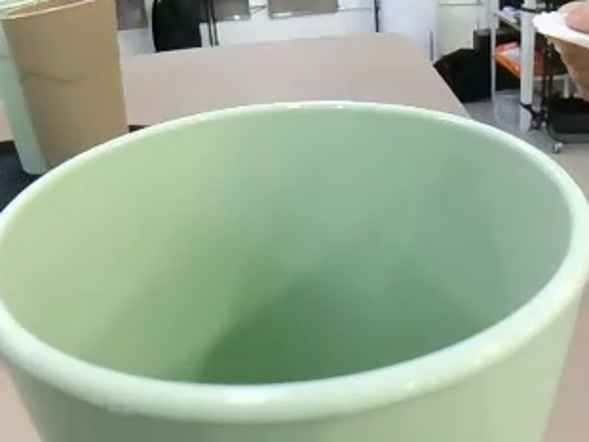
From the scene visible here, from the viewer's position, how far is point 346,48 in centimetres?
93.2

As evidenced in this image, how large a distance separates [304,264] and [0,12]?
494 mm

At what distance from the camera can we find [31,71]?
18.04 inches

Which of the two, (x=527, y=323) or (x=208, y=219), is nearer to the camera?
(x=527, y=323)

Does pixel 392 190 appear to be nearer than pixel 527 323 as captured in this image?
No

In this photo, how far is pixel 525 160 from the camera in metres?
0.097

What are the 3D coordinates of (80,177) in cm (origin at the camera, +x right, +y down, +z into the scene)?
(-3.5, -0.7, 10.8)

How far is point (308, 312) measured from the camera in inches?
5.25

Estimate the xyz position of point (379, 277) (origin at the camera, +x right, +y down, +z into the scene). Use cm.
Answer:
(1.6, 1.0, 12.6)

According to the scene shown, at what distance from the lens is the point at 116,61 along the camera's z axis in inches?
19.25

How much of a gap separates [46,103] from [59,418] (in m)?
0.445

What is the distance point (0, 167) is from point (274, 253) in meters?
0.574

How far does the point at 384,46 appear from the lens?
92.9 cm

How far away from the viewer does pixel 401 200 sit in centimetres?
11.9

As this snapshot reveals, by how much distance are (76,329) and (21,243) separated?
0.019 metres

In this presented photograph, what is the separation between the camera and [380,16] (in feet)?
13.162

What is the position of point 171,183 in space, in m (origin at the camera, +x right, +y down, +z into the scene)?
(-0.022, -0.007, 0.120)

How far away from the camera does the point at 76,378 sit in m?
0.063

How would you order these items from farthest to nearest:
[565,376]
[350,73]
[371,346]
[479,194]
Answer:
[350,73], [565,376], [371,346], [479,194]

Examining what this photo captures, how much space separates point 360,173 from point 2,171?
0.578 meters

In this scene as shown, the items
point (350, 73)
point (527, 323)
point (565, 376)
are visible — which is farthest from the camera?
point (350, 73)

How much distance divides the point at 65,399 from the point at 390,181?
0.237 ft
